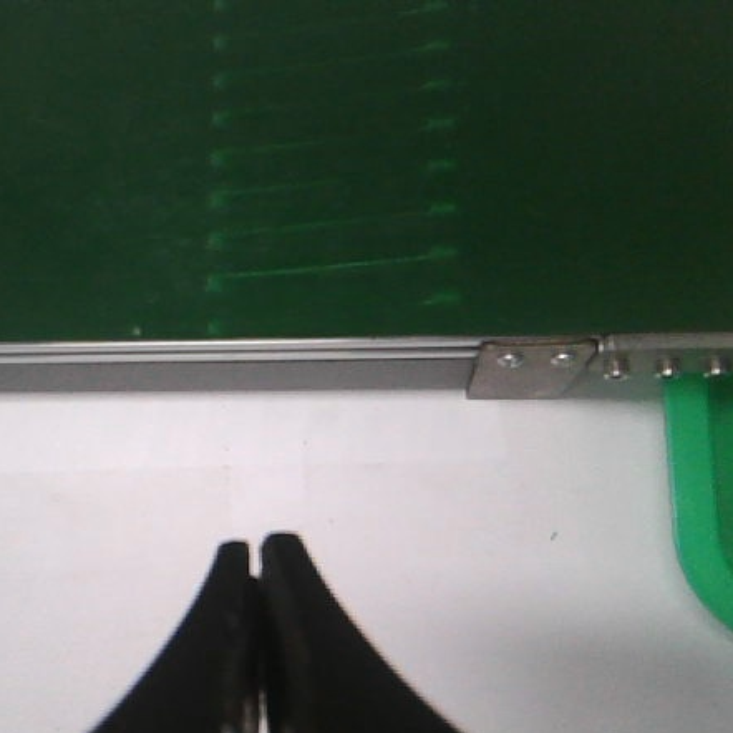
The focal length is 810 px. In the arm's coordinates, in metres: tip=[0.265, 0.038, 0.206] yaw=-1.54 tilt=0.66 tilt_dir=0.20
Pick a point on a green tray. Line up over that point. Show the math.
Green tray: pixel (728, 423)
Going straight down, the gripper lands at: (328, 613)
Gap right in the image: about 0.142 m
Gap up in the image: about 0.065 m
Image right, in the arm's axes = (cos(yaw), sin(yaw)) = (cos(-1.54), sin(-1.54)) = (0.031, -1.000)
Image up, in the arm's axes = (-sin(yaw), cos(yaw)) = (1.000, 0.031)
Move = gap right * image right + gap up * image up = 0.142 * (0.031, -1.000) + 0.065 * (1.000, 0.031) = (0.069, -0.140) m
Goal = tip + move = (0.265, 0.038) + (0.069, -0.140) = (0.334, -0.102) m
Length of the move = sqrt(0.069^2 + (-0.140)^2) = 0.156 m
Lined up already (within 0.02 m)? 0.156 >= 0.02, so no
